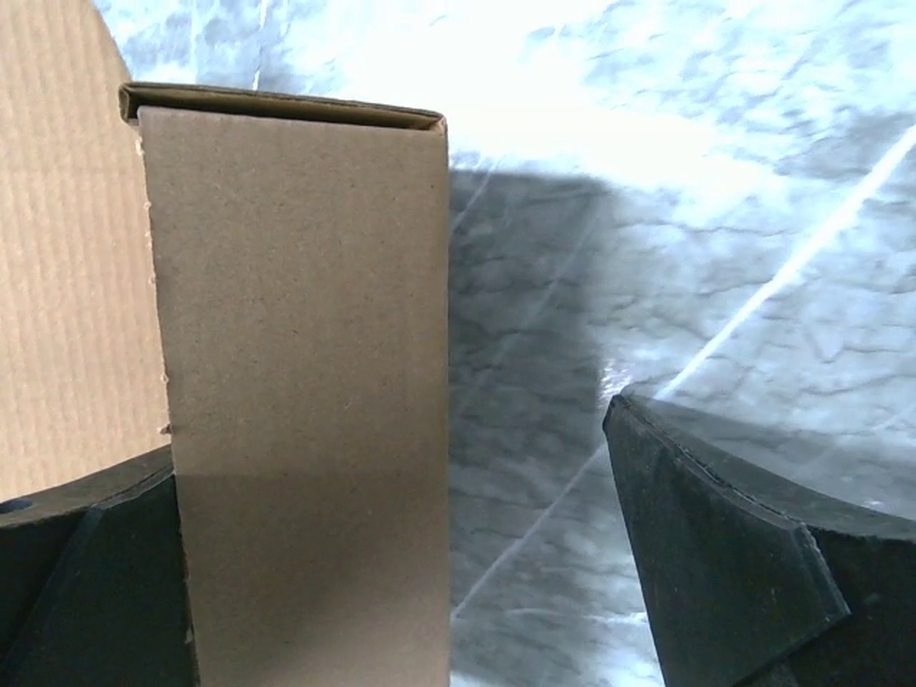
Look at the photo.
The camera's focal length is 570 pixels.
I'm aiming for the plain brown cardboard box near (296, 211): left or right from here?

Left.

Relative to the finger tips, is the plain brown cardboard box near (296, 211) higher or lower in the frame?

Higher.

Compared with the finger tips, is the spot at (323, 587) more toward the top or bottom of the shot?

Bottom.

